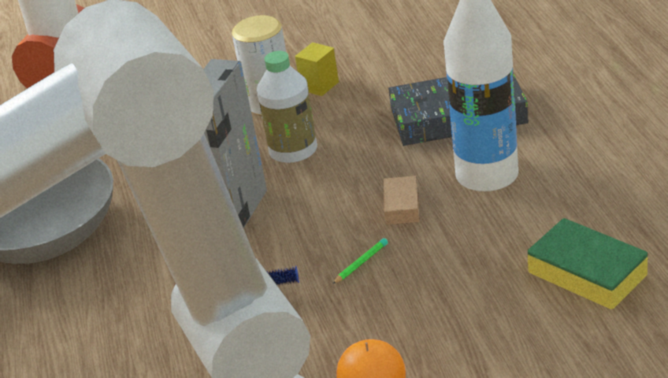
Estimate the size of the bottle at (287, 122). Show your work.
Real span: about 14.5 cm
Edge pixels: (274, 51), (295, 161)
Span in pixels = sqrt((295 - 274)^2 + (161 - 51)^2) = 112 px
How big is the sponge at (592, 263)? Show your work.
Real span: about 11.3 cm
Edge pixels: (539, 240), (636, 283)
Span in pixels = sqrt((636 - 539)^2 + (283 - 240)^2) = 106 px
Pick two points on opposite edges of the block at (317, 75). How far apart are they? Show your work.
Real span: about 7.4 cm
Edge pixels: (312, 42), (321, 95)
Span in pixels = sqrt((321 - 312)^2 + (95 - 42)^2) = 54 px
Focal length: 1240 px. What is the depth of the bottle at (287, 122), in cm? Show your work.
Depth = focal length * real span / span in pixels = 1240 * 14.5 / 112 = 160.5 cm
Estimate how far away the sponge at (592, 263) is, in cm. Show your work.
Depth = focal length * real span / span in pixels = 1240 * 11.3 / 106 = 132.2 cm
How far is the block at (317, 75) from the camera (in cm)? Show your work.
Depth = focal length * real span / span in pixels = 1240 * 7.4 / 54 = 169.9 cm
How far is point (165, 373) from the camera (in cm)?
130.5
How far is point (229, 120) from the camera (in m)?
1.421
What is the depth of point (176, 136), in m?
0.934
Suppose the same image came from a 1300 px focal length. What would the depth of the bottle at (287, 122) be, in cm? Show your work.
Depth = focal length * real span / span in pixels = 1300 * 14.5 / 112 = 168.3 cm
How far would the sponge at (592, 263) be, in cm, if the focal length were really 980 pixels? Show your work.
Depth = focal length * real span / span in pixels = 980 * 11.3 / 106 = 104.5 cm
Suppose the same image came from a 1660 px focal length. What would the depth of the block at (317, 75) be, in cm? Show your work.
Depth = focal length * real span / span in pixels = 1660 * 7.4 / 54 = 227.5 cm
